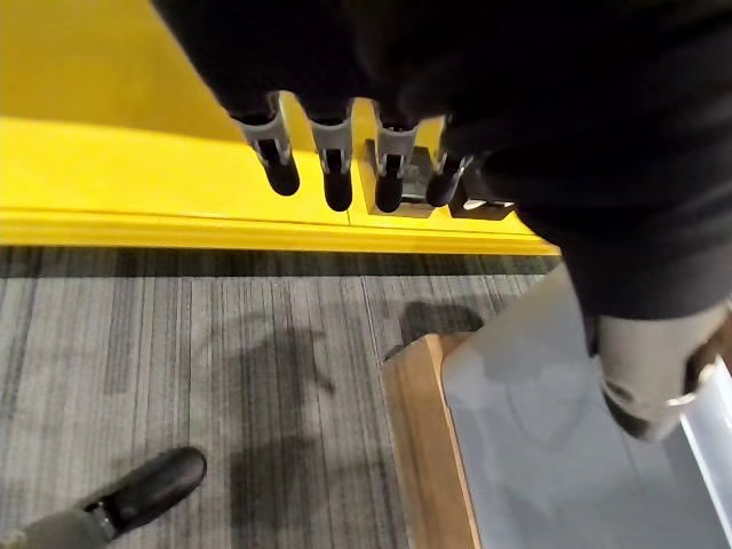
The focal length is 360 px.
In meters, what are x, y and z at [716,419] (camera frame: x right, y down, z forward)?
(0.185, 0.067, 0.193)

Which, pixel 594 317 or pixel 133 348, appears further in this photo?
pixel 133 348

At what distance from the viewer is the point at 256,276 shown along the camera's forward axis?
631 millimetres

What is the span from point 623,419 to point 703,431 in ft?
0.501

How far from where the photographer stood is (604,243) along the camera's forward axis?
0.060 metres

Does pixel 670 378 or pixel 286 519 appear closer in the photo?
pixel 670 378

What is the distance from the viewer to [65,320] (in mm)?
517

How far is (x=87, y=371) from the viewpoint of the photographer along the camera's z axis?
1.652ft

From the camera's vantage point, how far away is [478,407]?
1.345 feet

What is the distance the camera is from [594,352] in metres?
0.091

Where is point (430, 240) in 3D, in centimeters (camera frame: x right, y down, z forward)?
(8.6, -8.5, 55.3)

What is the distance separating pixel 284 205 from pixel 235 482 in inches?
15.57

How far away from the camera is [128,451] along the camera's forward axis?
1.596ft

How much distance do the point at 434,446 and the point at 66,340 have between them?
21.27 inches

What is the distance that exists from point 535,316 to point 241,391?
0.443 metres

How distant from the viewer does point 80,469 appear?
1.517 feet

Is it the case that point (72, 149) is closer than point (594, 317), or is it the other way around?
point (594, 317)
